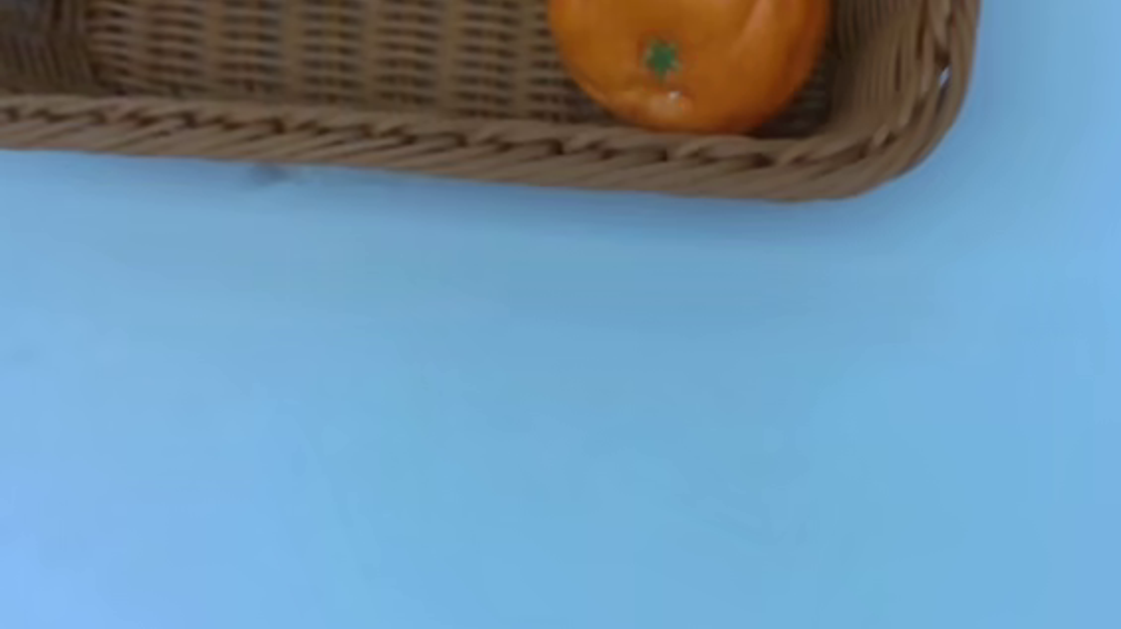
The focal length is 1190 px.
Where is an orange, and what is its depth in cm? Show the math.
Pixel: (683, 44)
Endpoints: (566, 65), (816, 65)
Size in pixels = 816 - 566 = 250 px
Physical size ≈ 7.2 cm
Distance from the camera = focal length * physical size / size in pixels = 1190 * 7.2 / 250 = 34.3 cm
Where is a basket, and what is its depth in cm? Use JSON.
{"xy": [497, 155], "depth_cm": 33.4}
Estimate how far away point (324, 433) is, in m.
0.383
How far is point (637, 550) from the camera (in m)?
0.371
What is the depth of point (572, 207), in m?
0.386
